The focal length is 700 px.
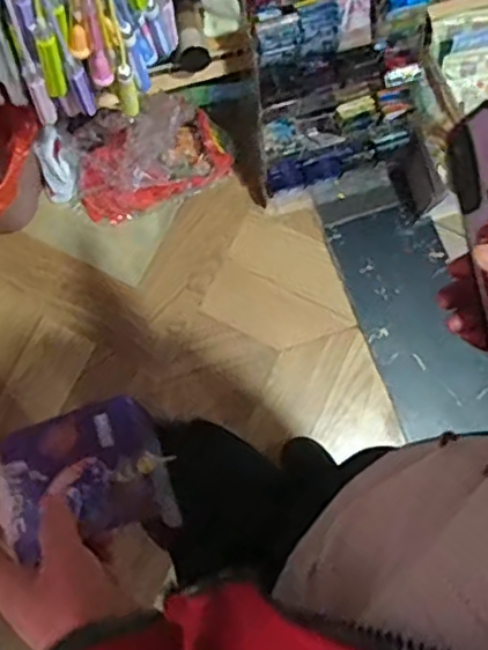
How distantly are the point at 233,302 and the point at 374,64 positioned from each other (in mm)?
507

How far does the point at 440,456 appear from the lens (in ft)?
1.294

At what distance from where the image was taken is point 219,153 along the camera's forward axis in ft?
4.156

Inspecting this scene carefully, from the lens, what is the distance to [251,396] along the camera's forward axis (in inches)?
53.24

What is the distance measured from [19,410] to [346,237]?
2.293 feet

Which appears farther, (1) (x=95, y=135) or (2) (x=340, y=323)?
(2) (x=340, y=323)

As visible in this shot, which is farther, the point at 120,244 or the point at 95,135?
the point at 120,244

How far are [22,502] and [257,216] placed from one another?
37.36 inches

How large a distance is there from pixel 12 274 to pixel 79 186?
0.212m

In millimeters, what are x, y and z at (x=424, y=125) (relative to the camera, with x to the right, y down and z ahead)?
(328, -366, 1250)

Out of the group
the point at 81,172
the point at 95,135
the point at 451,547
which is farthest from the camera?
the point at 81,172

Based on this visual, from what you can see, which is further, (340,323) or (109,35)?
(340,323)

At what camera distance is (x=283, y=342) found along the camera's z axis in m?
1.350

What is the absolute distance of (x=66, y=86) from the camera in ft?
2.838

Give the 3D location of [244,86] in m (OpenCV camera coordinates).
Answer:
(0.000, -0.447, 1.258)

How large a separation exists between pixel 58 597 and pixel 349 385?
97.5cm

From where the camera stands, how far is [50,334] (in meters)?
1.311

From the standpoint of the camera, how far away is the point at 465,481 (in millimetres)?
335

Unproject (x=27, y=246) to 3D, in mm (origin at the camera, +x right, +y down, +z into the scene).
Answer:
(-421, -154, 1323)

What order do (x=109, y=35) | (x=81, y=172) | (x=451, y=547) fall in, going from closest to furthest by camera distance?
1. (x=451, y=547)
2. (x=109, y=35)
3. (x=81, y=172)

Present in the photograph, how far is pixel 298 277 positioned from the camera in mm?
1356

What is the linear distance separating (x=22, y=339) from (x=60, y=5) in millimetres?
701

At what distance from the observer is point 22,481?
49.1 centimetres
